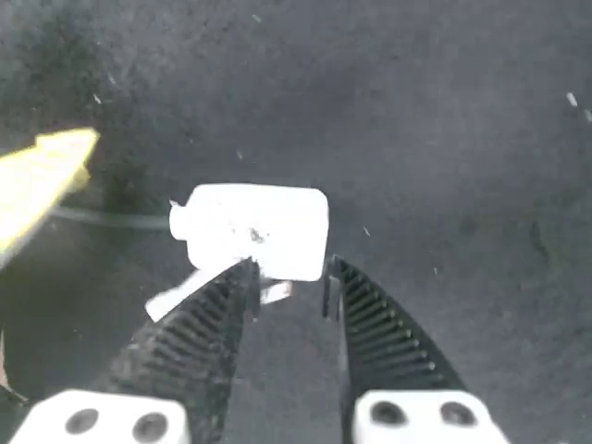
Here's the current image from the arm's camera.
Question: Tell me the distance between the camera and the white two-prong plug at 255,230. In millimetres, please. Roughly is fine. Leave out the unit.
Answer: 140

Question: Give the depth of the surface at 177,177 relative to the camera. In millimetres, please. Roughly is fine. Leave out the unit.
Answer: 156

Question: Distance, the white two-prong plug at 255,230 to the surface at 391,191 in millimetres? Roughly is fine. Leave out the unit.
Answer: 53

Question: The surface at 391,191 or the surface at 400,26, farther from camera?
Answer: surface at 391,191

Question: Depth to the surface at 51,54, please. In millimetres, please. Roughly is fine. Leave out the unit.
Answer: 136

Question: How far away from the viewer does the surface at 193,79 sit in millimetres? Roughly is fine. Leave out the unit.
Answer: 138

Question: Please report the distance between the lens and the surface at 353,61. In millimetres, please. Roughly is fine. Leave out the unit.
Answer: 133

